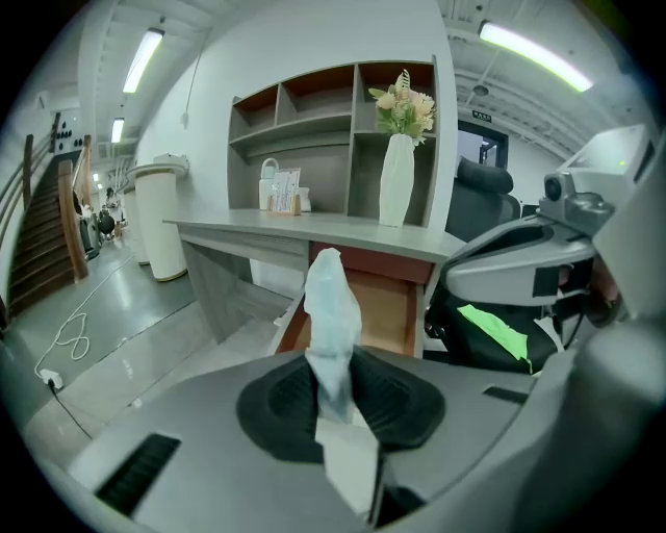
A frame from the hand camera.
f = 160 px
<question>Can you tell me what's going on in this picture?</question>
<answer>A robot gripper holds a crumpled pale blue item in front of a grey desk with an open drawer, shelves and a vase of flowers, in a bright indoor space.</answer>
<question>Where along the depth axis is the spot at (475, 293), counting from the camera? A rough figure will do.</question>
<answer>around 3 inches</answer>
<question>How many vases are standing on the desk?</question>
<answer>One</answer>
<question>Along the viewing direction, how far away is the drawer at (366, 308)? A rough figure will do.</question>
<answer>around 11 inches</answer>
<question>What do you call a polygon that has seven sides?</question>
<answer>A seven-sided polygon is called a heptagon.</answer>
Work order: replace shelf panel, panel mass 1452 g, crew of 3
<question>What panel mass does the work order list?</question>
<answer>1452 g</answer>
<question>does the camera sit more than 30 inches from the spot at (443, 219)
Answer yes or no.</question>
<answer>no</answer>
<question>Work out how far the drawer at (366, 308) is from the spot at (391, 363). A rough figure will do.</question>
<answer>around 8 inches</answer>
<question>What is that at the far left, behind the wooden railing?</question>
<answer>A staircase</answer>
